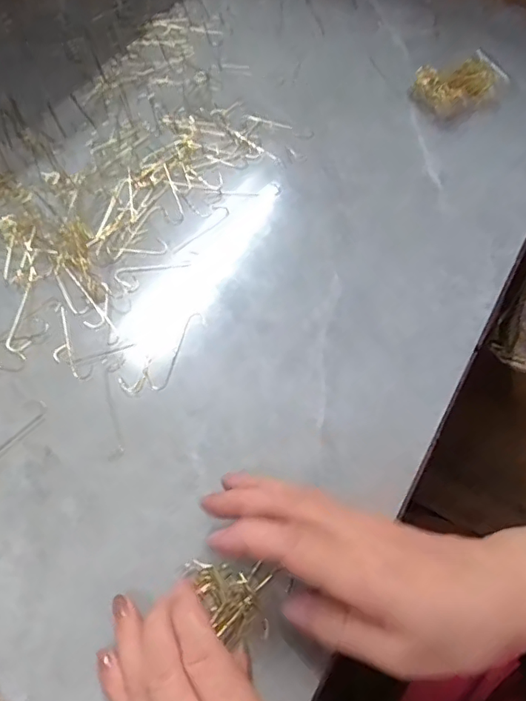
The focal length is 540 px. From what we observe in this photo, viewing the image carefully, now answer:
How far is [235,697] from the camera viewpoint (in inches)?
9.30

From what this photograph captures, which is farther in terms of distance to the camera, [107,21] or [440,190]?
[107,21]

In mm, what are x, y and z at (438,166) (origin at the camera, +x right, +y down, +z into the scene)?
(148, -155, 457)

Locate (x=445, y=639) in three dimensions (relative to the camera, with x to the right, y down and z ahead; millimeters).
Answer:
(79, 125, 235)

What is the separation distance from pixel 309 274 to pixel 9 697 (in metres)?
0.310

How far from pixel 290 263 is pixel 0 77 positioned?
0.327m

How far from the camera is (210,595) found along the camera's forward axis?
291 millimetres

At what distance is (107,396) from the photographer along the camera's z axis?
34.5 cm

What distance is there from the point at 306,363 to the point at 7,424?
0.194 m

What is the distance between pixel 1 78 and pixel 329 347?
0.390 meters

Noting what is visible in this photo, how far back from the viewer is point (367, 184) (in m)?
0.452

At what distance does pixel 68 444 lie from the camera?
331 millimetres

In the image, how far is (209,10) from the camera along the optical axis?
21.79 inches

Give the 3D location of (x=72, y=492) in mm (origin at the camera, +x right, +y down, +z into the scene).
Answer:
(-112, 84, 319)

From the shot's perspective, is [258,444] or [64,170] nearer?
[258,444]

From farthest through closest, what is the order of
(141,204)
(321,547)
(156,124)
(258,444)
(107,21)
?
(107,21) → (156,124) → (141,204) → (258,444) → (321,547)

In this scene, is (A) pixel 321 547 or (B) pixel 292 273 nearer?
(A) pixel 321 547

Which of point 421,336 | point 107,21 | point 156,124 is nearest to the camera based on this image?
point 421,336

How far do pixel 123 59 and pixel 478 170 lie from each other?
0.342 m

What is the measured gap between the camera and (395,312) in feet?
1.288

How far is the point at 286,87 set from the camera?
50.3 cm

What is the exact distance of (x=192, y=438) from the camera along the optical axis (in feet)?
1.100

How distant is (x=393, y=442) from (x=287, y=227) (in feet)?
0.604
